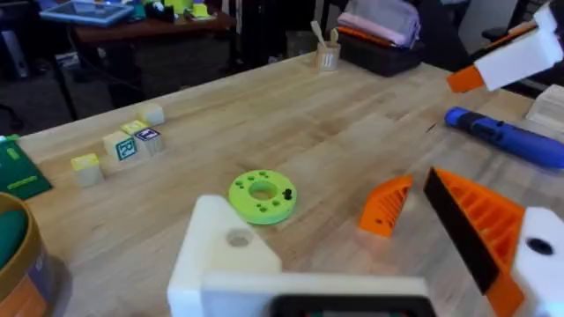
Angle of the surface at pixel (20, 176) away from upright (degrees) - 89°
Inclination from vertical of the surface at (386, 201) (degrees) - 1°
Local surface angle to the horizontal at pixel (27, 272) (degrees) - 90°
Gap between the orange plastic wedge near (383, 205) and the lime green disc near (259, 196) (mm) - 82 mm
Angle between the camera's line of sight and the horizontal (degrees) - 37°
